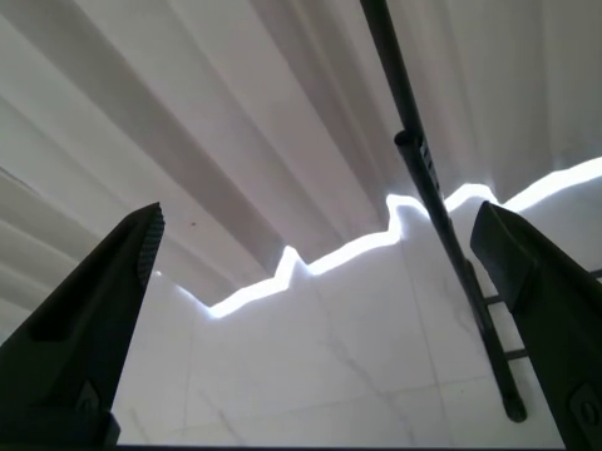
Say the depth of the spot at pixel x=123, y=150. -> roughly 981 mm
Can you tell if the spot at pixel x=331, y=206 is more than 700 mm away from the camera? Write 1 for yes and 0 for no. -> 1
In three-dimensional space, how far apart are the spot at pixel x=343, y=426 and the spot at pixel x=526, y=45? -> roughly 962 mm
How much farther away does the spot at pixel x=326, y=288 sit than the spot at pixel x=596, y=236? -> roughly 211 mm
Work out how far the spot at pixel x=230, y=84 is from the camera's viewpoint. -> roughly 890 mm
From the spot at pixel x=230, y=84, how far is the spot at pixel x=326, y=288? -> roughly 634 mm
